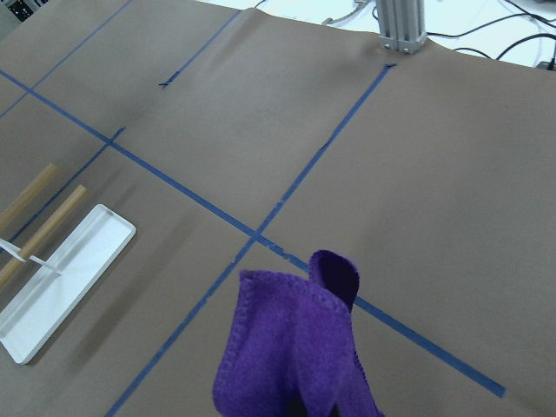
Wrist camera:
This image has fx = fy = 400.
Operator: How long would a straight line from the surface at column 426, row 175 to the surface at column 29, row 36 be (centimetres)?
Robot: 123.4 cm
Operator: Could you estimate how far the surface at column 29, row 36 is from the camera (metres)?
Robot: 1.182 m
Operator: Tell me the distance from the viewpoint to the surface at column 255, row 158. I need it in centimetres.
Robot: 62.4 cm
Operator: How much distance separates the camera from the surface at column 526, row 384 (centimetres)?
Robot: 36.4 cm
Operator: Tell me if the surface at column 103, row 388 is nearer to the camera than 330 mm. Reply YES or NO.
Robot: NO
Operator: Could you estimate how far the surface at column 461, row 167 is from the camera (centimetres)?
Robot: 50.1 cm
